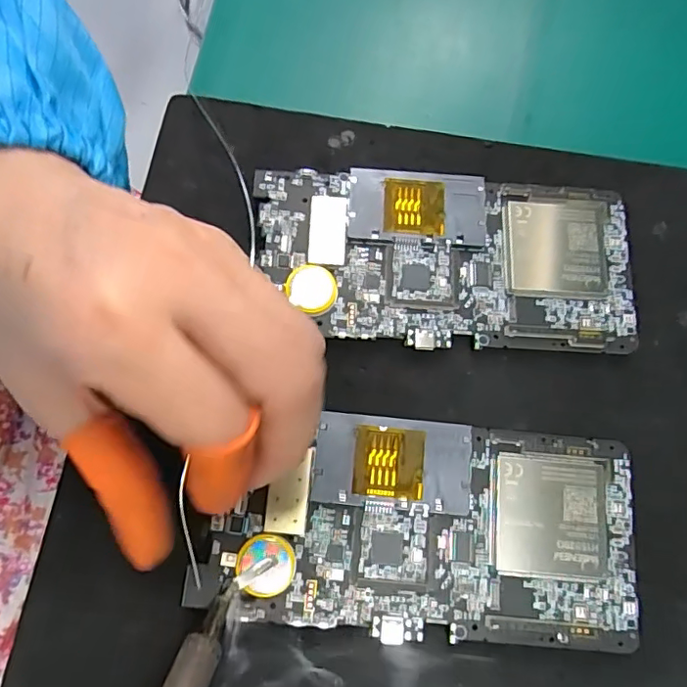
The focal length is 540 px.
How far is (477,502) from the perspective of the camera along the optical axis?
19.8 centimetres

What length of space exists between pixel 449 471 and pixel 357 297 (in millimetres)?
74

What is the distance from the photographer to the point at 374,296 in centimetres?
21.6

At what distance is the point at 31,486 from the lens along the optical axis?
32.0cm

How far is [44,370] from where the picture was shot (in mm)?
148

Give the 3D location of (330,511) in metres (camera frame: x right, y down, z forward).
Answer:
(-0.005, 0.060, 0.194)

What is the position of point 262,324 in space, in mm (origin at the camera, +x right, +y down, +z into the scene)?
(-21, -5, 144)

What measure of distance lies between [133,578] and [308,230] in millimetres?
146

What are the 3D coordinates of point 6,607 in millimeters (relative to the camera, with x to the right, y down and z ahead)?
(-196, 153, 316)

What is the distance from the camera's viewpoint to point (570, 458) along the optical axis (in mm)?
201

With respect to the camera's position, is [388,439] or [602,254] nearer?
[388,439]

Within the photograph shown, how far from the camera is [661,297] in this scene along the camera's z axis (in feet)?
0.75

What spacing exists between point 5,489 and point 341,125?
28.6 centimetres

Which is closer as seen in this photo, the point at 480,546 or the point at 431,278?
the point at 480,546

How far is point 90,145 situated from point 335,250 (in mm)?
94

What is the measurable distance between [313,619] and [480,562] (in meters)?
0.06

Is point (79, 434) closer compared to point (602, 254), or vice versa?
point (79, 434)

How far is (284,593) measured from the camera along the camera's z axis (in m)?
0.19

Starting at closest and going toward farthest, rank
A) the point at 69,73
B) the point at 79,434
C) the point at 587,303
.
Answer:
the point at 79,434 → the point at 69,73 → the point at 587,303

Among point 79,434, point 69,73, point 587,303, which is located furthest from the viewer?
point 587,303

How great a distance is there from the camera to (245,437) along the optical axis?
13.8 centimetres

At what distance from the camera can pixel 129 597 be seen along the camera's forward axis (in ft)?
0.63

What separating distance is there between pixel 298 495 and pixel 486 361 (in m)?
0.09
